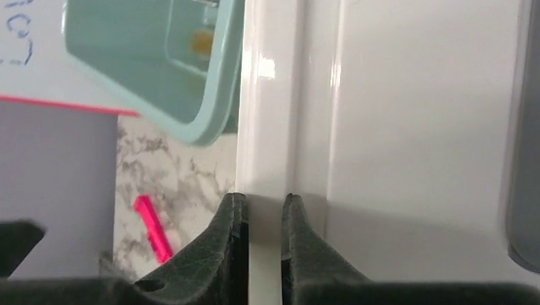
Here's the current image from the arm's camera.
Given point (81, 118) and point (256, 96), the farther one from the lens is point (81, 118).
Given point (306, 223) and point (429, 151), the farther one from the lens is point (429, 151).
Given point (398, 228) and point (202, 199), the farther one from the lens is point (202, 199).
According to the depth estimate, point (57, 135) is 69.3 centimetres from the camera.
